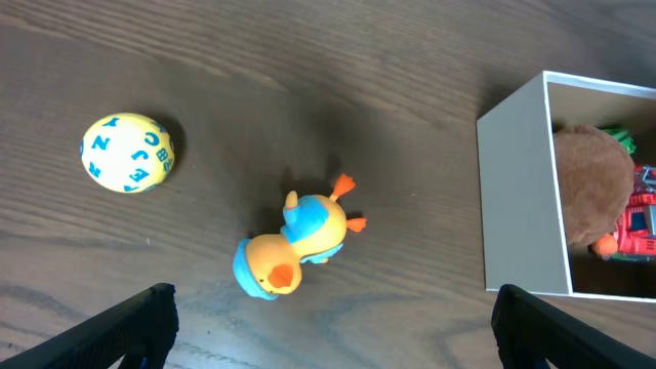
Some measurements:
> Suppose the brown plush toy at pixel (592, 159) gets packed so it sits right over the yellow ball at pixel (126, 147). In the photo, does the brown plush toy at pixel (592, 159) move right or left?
left
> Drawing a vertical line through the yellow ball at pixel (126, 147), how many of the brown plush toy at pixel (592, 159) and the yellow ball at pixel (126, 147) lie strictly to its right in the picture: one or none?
one
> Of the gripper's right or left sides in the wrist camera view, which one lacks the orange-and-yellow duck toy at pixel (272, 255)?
right
